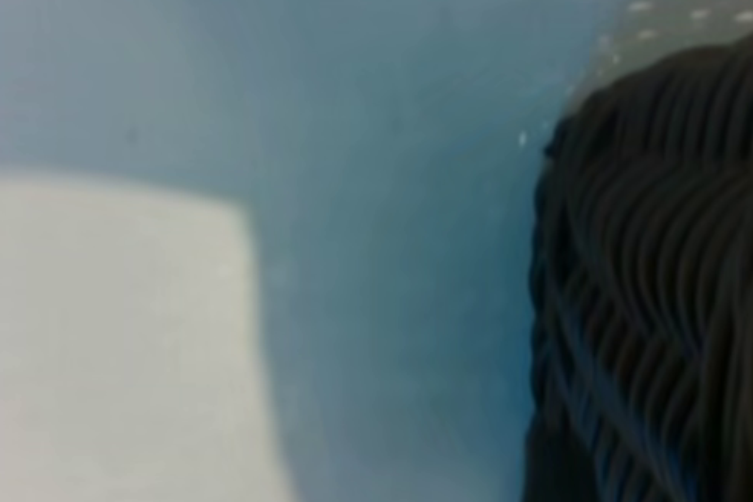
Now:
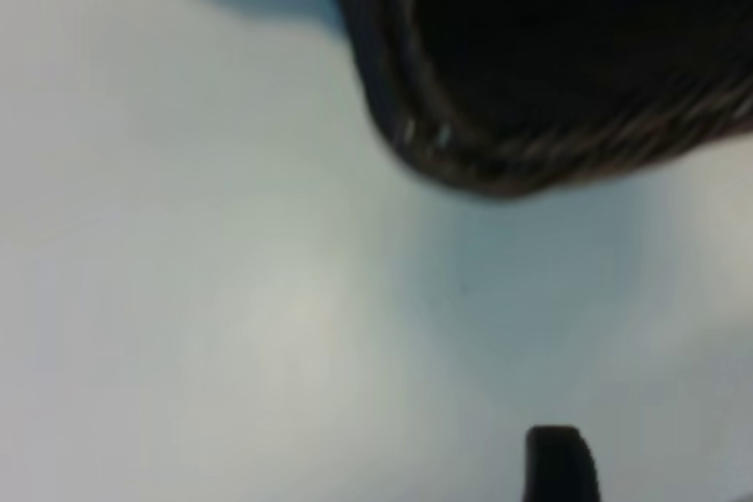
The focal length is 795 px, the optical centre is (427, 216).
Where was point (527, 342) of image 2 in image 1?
out of view
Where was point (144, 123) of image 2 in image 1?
out of view
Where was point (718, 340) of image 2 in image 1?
out of view
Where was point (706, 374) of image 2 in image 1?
out of view
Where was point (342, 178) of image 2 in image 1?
out of view
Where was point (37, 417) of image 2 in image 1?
out of view
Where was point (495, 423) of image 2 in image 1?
out of view
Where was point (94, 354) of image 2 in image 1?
out of view
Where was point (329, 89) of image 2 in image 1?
out of view
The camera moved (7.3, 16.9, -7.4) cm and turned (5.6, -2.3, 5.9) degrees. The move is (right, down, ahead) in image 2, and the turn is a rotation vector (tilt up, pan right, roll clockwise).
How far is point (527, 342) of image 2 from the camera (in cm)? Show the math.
Match in image 1: out of view, so can't triangulate
Depth by eye: about 26.2 cm
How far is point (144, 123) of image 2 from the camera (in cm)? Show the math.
Match in image 1: out of view, so can't triangulate
Depth by eye: about 20.7 cm
